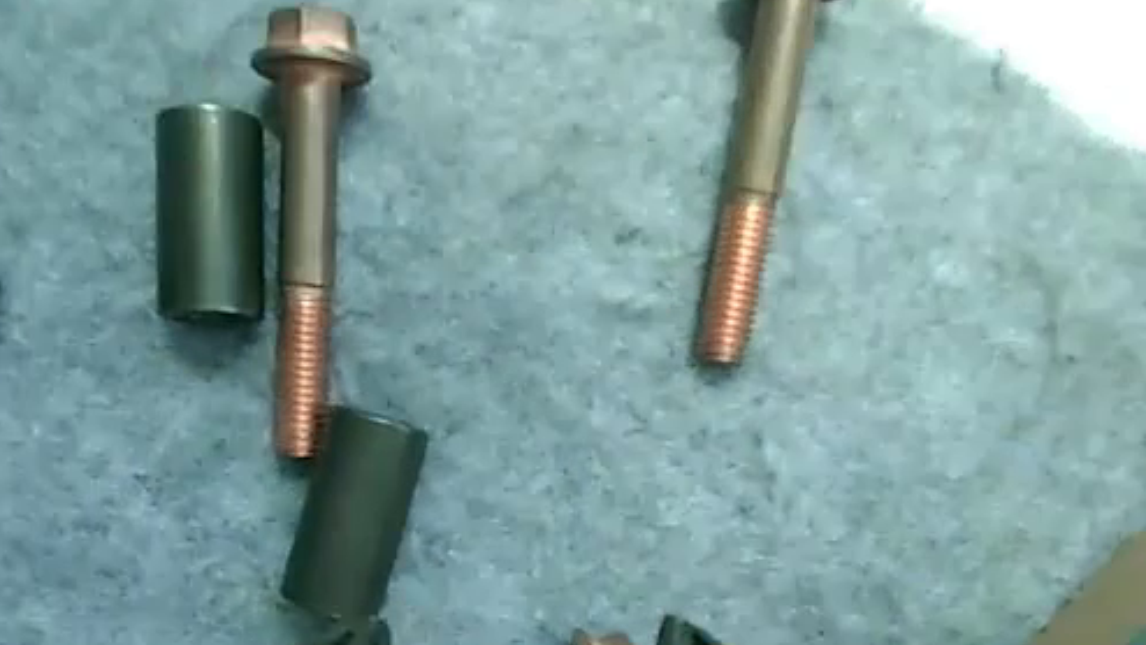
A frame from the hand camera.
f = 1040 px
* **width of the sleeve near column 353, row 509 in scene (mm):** 16
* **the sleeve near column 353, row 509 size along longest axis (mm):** 35
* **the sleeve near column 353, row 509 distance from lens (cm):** 17
